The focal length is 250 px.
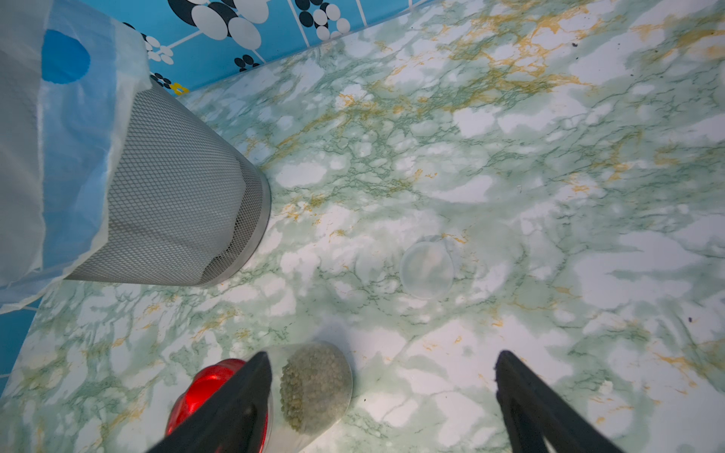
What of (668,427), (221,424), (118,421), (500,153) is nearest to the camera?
(221,424)

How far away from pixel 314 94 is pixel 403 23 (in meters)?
0.18

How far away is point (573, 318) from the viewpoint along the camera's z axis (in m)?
0.22

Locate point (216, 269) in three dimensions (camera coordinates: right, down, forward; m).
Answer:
(-0.203, 0.056, 0.319)

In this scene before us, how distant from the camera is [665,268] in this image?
21.2 centimetres

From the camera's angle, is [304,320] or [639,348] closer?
[639,348]

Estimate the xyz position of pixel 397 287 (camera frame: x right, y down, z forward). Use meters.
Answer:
(0.023, 0.066, 0.272)

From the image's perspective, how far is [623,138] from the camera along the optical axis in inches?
10.04

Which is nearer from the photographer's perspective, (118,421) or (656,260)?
(656,260)

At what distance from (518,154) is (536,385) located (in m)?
0.26

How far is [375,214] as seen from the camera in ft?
1.01

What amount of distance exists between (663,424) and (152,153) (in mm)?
452

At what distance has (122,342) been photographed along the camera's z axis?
361 millimetres

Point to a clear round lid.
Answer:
(426, 268)

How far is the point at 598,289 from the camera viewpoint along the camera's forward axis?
0.724 ft

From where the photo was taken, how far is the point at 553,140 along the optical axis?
275 millimetres

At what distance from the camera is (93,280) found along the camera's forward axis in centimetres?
23.8

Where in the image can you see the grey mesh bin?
[177,204]

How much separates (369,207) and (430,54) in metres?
0.23
